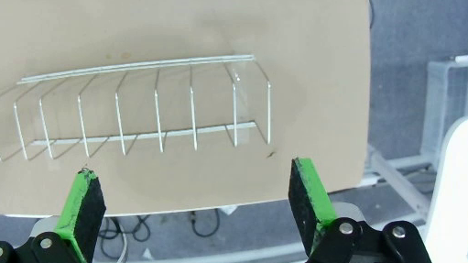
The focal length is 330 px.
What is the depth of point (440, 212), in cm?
48.9
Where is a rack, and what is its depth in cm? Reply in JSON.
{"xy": [241, 70], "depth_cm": 40.3}
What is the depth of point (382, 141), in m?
1.420
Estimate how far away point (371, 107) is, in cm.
137.4
